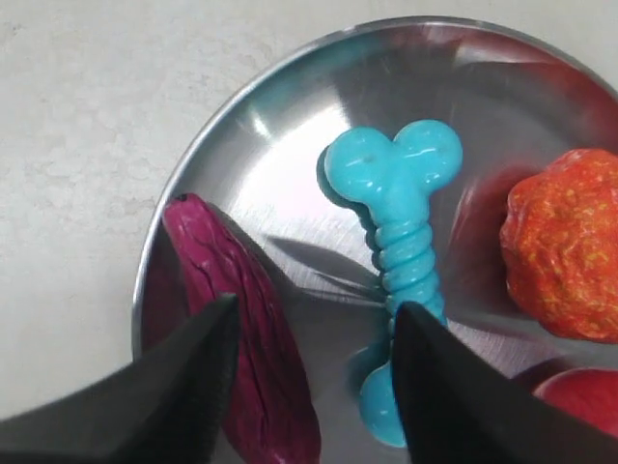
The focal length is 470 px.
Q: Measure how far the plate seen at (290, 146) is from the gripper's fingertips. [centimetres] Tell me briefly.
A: The gap is 11.2 centimetres.
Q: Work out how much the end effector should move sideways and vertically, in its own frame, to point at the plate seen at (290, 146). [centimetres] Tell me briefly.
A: The gripper should go 0.8 centimetres left and 2.7 centimetres up.
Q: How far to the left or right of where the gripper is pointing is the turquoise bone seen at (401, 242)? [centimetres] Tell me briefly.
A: For the turquoise bone seen at (401, 242): 3.8 centimetres right.
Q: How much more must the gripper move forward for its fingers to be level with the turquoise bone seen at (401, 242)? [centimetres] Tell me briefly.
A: The turquoise bone seen at (401, 242): 8.1 centimetres.
